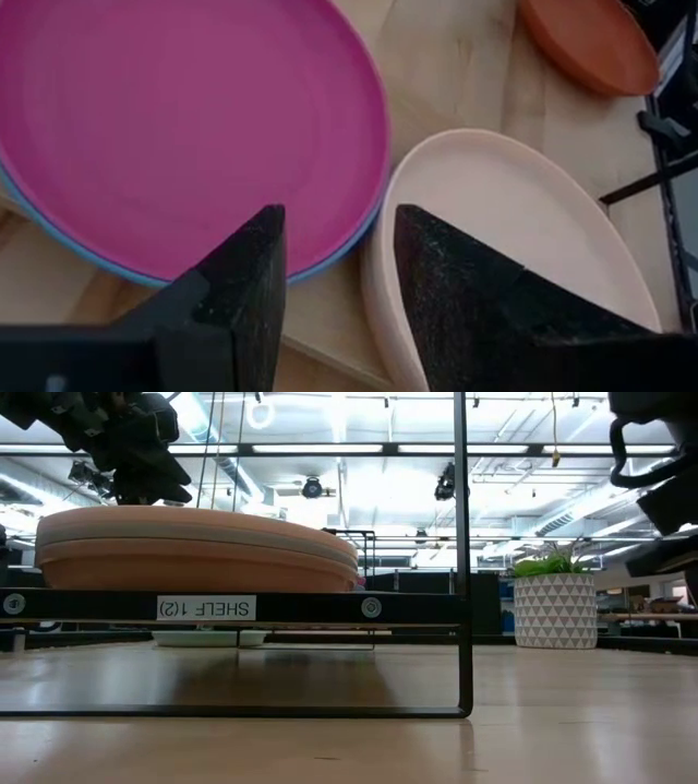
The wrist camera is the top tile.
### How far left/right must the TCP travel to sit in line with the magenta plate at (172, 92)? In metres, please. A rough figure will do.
Roughly 0.08 metres to the left.

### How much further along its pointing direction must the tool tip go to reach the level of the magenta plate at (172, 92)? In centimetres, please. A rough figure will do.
About 15 centimetres, forward only.

